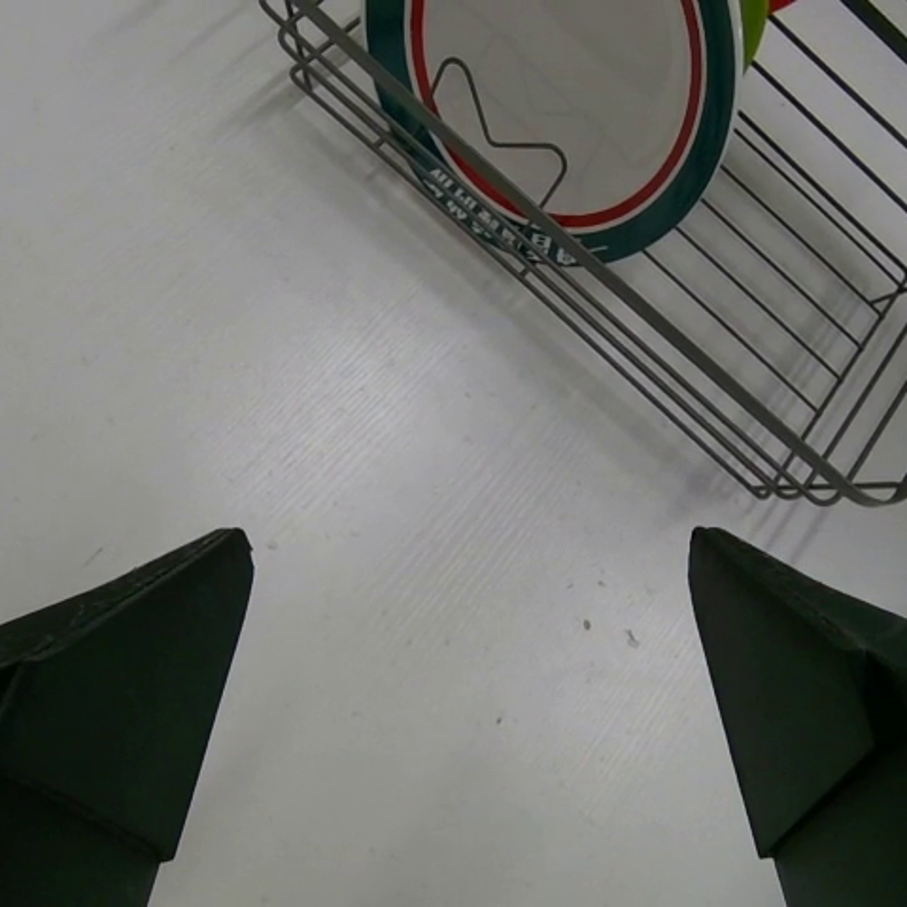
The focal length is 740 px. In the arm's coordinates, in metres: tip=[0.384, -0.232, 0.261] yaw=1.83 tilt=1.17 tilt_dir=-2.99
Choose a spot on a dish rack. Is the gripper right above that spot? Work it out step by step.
Dish rack: at (817, 322)
Going straight down, the gripper lands at: (368, 620)
Offset right in the picture ≈ 0.284 m
Offset up in the picture ≈ 0.194 m
Picture right, in the arm's axes = (cos(yaw), sin(yaw)) = (cos(1.83), sin(1.83)) = (-0.256, 0.967)
Picture up, in the arm's axes = (-sin(yaw), cos(yaw)) = (-0.967, -0.256)
Move = offset right × picture right + offset up × picture up = 0.284 × (-0.256, 0.967) + 0.194 × (-0.967, -0.256) = (-0.260, 0.225) m
Goal = tip + move = (0.384, -0.232) + (-0.260, 0.225) = (0.124, -0.007) m
Distance to move = √((-0.260)² + 0.225²) = 0.344 m
Lined up (within 0.02 m)? 0.344 ≥ 0.02, so no
